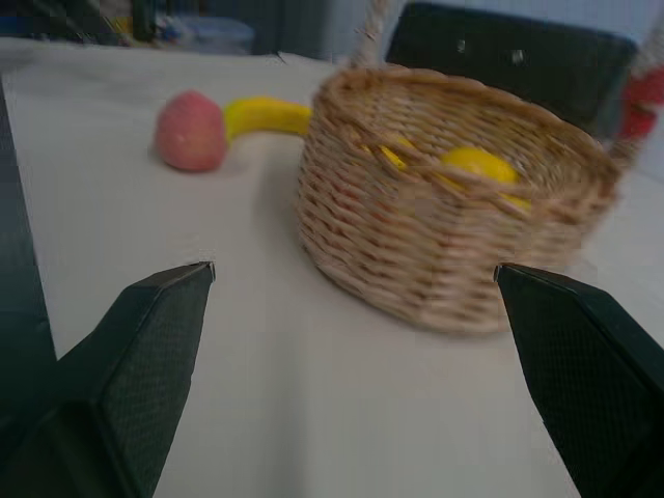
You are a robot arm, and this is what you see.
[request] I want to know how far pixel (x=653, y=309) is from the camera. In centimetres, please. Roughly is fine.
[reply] 33
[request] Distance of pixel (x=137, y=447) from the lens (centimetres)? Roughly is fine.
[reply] 6
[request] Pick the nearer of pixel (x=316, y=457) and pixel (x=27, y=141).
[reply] pixel (x=316, y=457)
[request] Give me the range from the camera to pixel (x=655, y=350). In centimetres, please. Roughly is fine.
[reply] 6
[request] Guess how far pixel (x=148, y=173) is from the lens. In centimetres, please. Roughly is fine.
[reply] 35
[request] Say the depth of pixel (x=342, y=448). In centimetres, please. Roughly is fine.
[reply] 18
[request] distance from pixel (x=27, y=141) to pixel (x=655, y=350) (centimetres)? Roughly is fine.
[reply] 44
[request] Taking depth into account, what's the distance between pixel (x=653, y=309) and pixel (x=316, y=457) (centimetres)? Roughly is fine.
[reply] 31
